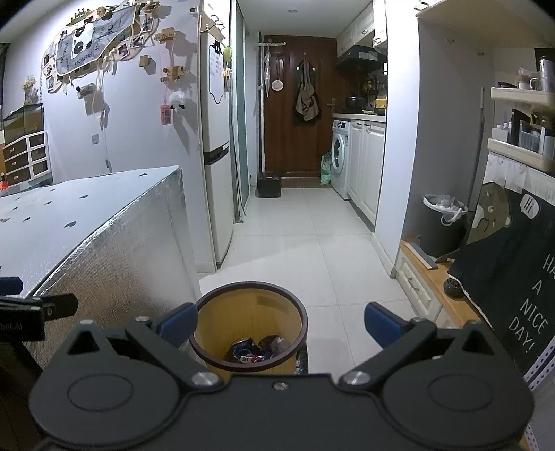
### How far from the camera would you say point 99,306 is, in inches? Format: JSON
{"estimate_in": 12.5}

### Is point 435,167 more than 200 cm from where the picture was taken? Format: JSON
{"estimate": false}

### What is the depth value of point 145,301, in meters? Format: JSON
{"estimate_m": 0.472}

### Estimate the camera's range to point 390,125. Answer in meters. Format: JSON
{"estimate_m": 1.387}

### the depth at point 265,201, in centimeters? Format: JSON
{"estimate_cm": 264.3}

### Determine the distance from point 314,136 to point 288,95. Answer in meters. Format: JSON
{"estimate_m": 0.634}

